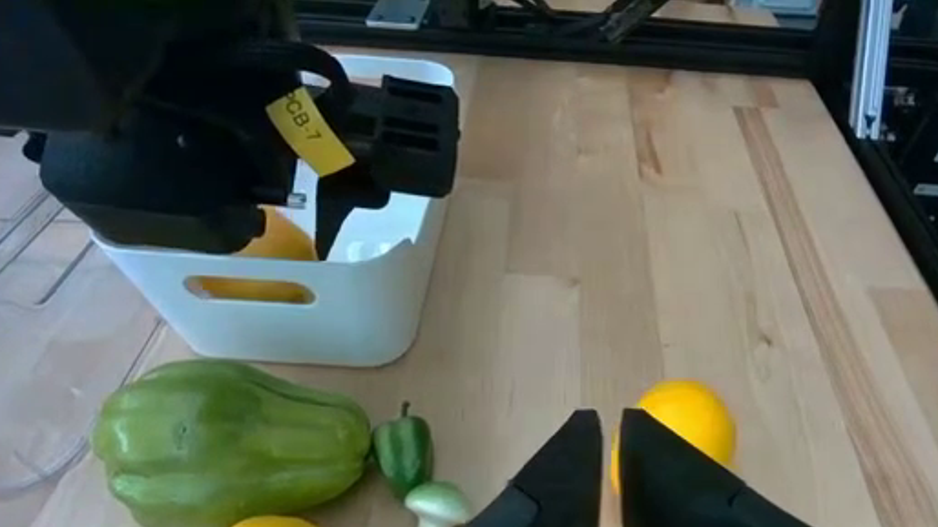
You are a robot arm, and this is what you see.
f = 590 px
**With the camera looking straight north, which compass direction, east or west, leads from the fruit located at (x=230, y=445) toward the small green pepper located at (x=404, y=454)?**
east

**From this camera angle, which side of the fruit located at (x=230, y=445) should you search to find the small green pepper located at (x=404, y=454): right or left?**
right

